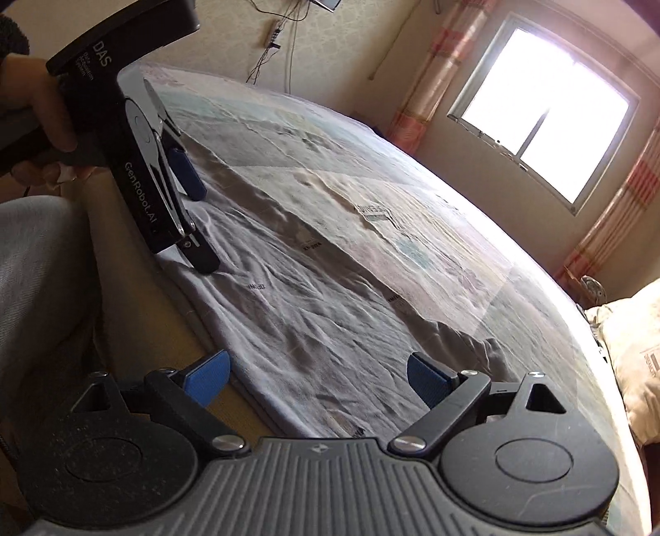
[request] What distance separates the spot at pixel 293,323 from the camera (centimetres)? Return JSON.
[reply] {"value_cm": 21}
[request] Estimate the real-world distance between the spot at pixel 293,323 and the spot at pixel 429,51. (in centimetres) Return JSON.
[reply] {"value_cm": 299}
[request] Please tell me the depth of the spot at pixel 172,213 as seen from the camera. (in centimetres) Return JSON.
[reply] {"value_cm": 15}
